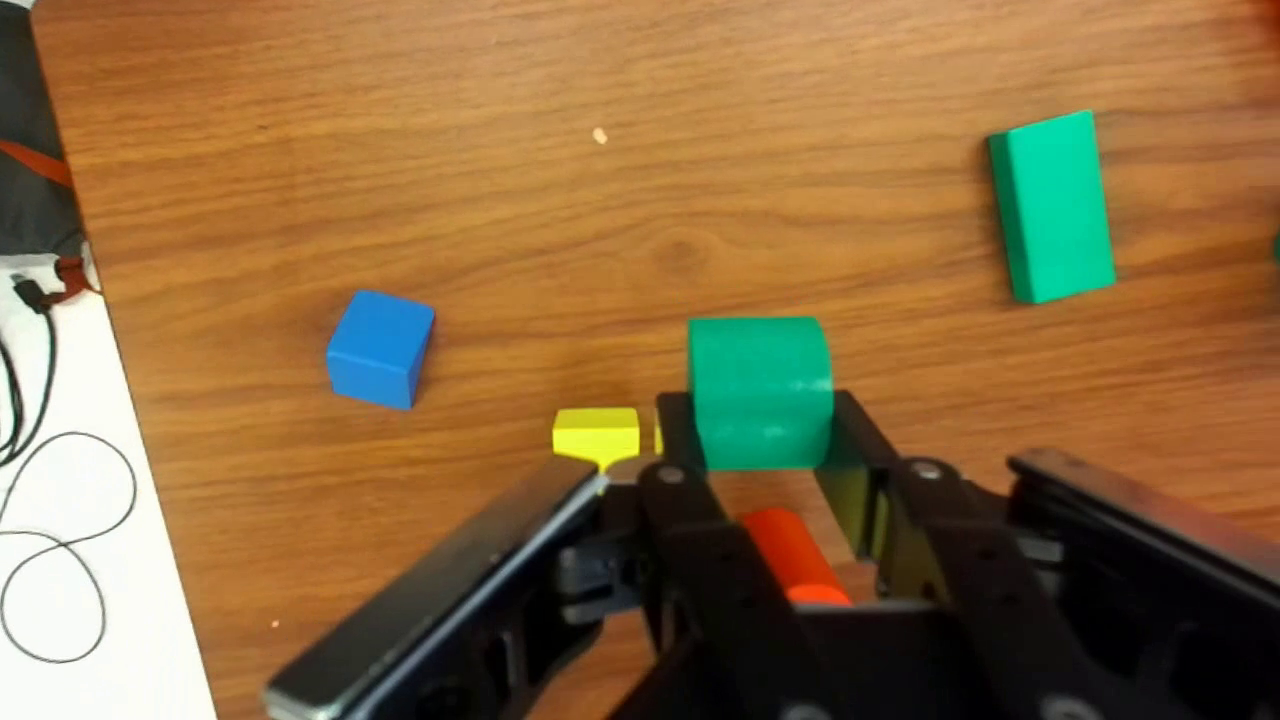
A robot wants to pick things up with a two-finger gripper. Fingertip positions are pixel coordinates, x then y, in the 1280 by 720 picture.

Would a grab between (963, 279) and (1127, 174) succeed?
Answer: Yes

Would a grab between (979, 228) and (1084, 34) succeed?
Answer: No

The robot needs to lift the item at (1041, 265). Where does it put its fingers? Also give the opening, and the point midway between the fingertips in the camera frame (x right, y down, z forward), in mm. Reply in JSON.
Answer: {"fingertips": [[972, 227], [1114, 191]], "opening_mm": 52, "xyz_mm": [146, -55, 267]}

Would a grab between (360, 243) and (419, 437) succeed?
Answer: No

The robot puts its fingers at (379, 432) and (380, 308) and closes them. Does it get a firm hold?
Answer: No

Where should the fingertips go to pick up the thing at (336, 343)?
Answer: [[314, 333], [452, 375]]

